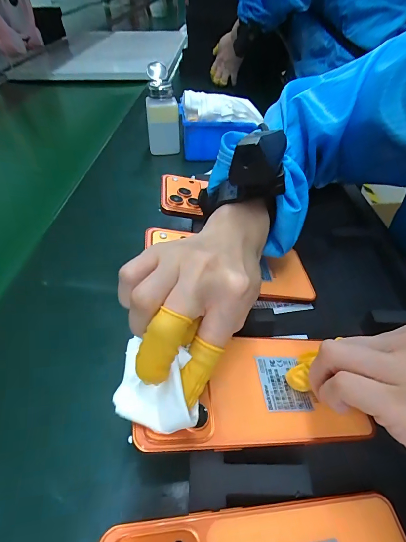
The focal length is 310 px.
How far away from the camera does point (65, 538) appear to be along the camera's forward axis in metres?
0.183

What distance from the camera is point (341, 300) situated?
0.311 m

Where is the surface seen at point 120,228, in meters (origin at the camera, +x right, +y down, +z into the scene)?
(-0.101, -0.053, 0.380)

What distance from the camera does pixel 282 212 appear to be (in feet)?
0.854

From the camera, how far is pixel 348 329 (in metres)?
0.288

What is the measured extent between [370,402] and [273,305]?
0.465 ft

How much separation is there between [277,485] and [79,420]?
0.147 metres

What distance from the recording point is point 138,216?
393mm

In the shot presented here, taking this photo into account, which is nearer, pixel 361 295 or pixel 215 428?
pixel 215 428

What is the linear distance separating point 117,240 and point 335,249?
0.827 feet

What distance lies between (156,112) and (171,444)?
458mm

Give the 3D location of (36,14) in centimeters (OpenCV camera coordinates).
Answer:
(-52.0, -80.2, 96.4)

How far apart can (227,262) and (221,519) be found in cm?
13.5

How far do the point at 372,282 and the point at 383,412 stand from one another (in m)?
0.195

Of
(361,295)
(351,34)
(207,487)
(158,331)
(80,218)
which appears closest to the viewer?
(158,331)

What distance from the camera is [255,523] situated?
0.527 feet

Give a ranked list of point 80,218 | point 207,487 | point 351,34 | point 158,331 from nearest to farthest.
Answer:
1. point 158,331
2. point 207,487
3. point 80,218
4. point 351,34

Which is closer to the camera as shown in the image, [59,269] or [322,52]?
[59,269]

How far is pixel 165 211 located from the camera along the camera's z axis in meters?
0.334

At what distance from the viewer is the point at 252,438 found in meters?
0.189

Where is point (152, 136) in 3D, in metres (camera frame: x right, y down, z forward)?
(-0.082, -0.216, 0.497)

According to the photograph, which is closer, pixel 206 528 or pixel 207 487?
pixel 206 528

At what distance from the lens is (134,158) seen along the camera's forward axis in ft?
1.707
